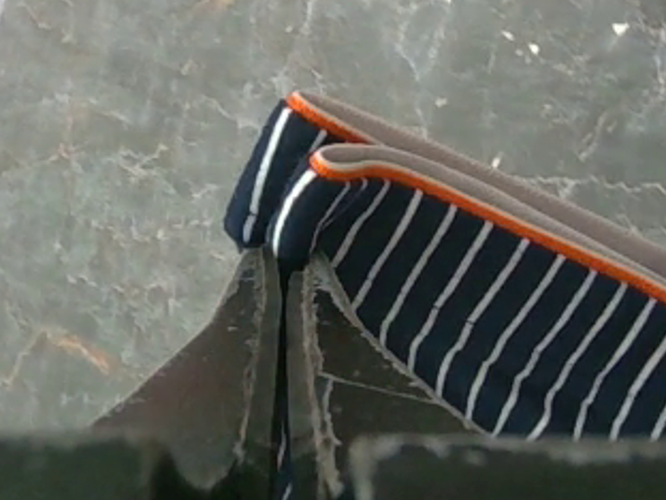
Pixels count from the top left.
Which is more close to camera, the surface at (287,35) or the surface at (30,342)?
The surface at (287,35)
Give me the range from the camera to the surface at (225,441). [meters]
0.075 m
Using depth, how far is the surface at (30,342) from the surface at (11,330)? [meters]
0.028 m
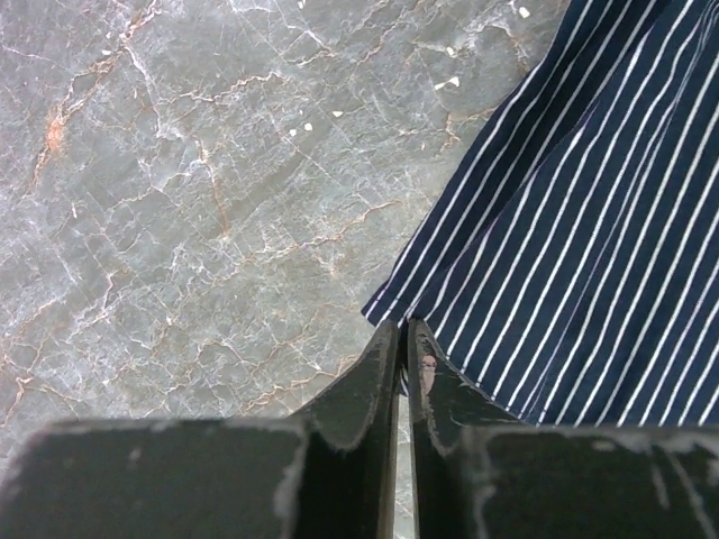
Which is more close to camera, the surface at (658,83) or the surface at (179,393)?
The surface at (658,83)
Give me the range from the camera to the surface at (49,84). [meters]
0.240 m
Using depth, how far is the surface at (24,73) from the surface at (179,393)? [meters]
0.170 m
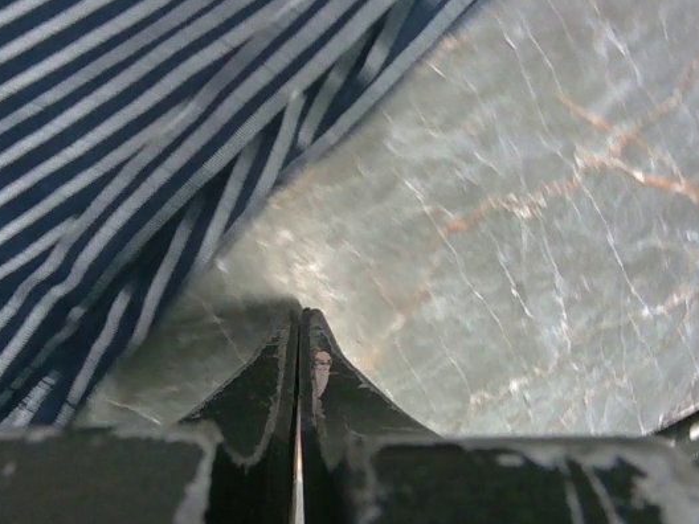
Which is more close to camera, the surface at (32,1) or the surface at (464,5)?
The surface at (32,1)
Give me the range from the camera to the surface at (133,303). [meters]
0.135 m
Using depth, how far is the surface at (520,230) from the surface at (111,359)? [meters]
0.121 m
